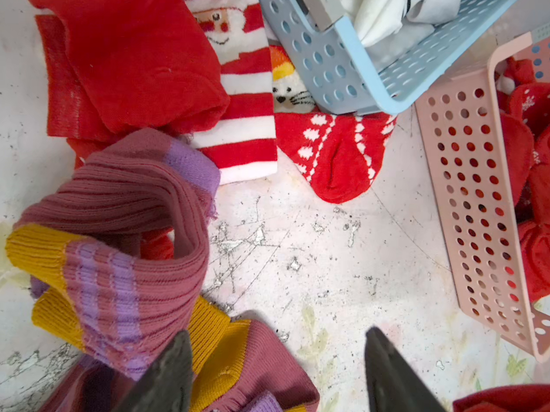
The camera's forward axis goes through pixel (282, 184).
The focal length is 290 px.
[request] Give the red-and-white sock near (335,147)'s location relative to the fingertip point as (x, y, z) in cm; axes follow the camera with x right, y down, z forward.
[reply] (4.8, -7.8, 15.6)
